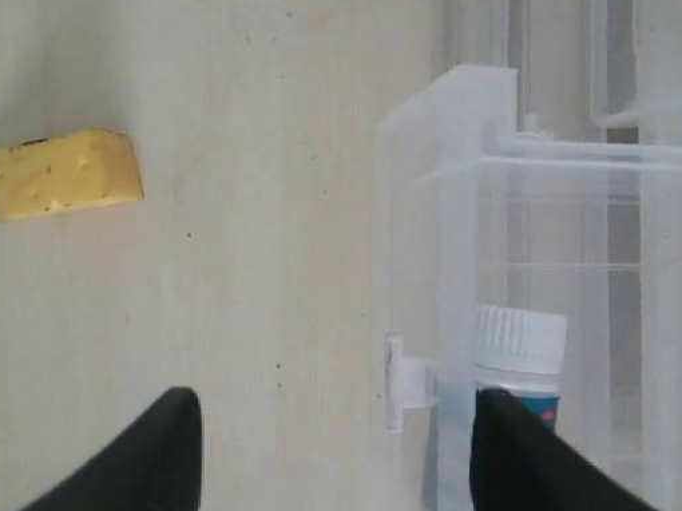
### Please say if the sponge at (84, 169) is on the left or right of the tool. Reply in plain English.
I'm going with left.

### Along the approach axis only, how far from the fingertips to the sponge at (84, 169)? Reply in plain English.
Still 200 mm.

